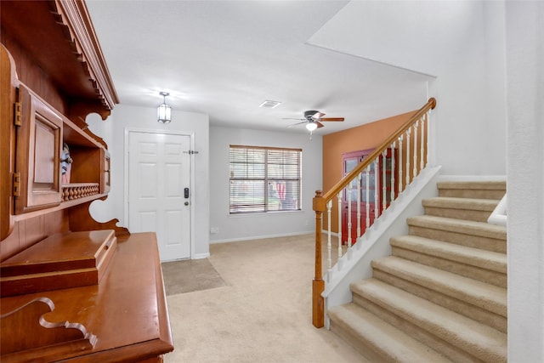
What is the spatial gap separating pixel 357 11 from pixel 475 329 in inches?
101

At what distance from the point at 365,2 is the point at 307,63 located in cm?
74

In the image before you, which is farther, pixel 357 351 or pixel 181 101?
pixel 181 101

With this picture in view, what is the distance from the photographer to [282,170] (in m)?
6.11

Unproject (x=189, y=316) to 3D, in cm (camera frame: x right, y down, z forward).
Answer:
(-76, 126, 253)

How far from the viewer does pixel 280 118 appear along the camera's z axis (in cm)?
472

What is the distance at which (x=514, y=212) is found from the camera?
1.01 m

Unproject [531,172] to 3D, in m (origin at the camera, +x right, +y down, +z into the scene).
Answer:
(0.93, -0.03, 0.97)

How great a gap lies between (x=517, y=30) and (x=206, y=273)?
3697mm

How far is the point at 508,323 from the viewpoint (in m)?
1.06

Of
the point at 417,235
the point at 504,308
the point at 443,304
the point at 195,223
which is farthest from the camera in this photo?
the point at 195,223

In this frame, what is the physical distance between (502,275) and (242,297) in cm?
225

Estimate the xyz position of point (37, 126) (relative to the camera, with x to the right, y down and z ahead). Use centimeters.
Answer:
(-55, -13, 64)

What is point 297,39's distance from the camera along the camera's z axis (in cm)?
212

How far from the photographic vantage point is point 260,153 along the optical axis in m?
5.86

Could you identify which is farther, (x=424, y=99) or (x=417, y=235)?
(x=424, y=99)

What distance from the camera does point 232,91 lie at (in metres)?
3.31

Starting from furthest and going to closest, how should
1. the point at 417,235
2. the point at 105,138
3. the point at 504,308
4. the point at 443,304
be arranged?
the point at 105,138
the point at 417,235
the point at 443,304
the point at 504,308

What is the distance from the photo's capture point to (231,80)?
117 inches

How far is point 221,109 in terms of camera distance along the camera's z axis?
4125 millimetres

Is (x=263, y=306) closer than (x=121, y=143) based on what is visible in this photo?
Yes

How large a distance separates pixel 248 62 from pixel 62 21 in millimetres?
1915

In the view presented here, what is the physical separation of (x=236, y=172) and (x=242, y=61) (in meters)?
3.29
